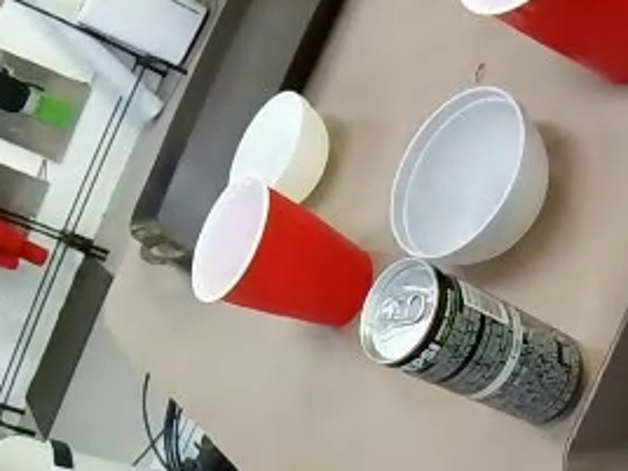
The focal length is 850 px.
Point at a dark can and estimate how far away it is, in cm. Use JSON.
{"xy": [472, 343], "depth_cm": 37.8}
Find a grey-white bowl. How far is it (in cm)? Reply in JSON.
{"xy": [472, 169], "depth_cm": 52.8}
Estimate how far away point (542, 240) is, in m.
0.475
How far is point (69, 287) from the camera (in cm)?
444.8
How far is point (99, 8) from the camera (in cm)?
410.2
